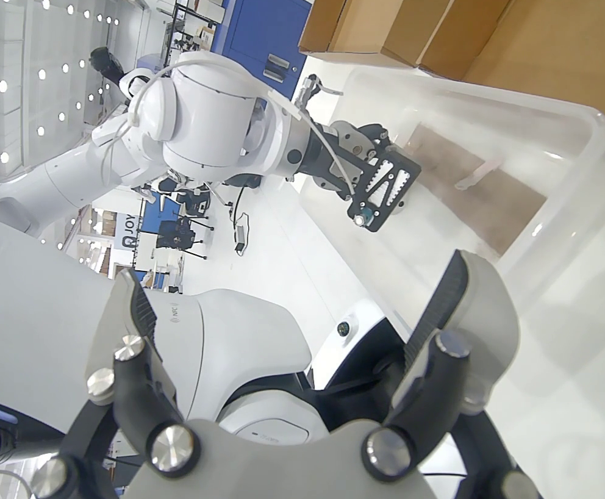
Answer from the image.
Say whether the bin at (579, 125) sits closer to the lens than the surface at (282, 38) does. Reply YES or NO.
YES
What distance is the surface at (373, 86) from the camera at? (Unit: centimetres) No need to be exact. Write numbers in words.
thirty-nine centimetres
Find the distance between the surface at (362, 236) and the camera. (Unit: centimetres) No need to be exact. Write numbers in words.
forty-five centimetres
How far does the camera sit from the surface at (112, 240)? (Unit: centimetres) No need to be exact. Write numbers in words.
four hundred fourteen centimetres
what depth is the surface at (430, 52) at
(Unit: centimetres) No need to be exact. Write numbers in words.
thirty-two centimetres
